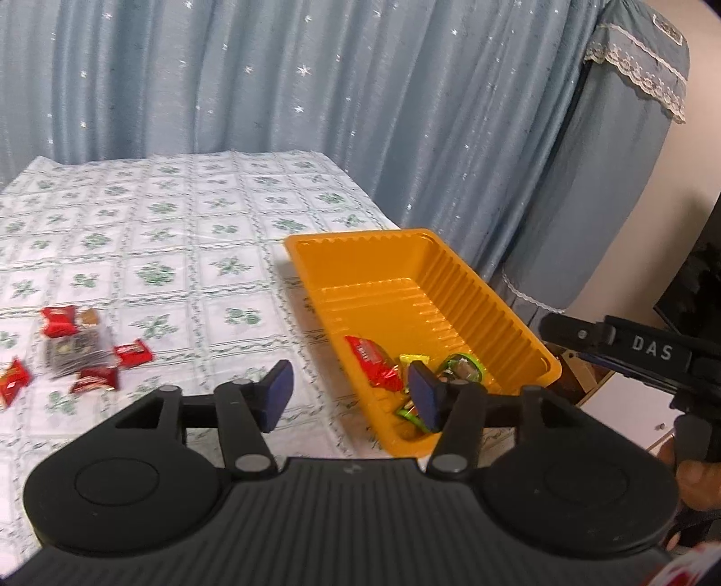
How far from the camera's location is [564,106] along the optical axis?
942 millimetres

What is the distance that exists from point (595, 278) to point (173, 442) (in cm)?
165.0

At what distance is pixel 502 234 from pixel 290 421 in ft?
4.206

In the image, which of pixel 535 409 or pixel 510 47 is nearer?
pixel 535 409

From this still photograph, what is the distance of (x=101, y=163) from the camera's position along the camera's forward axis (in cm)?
57.5

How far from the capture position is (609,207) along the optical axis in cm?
93.7

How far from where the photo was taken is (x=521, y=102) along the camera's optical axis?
0.981 metres

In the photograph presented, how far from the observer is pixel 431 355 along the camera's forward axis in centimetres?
37.0

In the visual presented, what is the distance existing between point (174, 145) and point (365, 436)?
2.417 ft

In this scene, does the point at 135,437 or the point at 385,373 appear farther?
the point at 385,373

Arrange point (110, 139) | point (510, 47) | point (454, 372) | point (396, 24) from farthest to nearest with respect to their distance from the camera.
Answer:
point (510, 47) → point (396, 24) → point (110, 139) → point (454, 372)

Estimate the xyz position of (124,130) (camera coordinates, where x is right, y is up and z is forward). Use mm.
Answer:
(-566, 387, 636)

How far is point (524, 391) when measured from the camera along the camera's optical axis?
0.089m

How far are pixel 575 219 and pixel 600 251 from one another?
0.211 meters

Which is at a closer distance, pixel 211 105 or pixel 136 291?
pixel 136 291

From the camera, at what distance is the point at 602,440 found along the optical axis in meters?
0.055

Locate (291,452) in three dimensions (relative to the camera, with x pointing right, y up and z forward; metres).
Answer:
(-0.049, -0.136, 0.250)

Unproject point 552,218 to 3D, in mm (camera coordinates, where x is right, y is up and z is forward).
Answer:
(734, 243, 1062)

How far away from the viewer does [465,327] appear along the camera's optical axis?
1.300 ft

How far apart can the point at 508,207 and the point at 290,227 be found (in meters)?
1.078

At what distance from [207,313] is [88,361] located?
0.143 metres

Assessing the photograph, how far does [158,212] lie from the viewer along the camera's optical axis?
0.468 m

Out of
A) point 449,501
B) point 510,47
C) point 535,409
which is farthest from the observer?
point 510,47
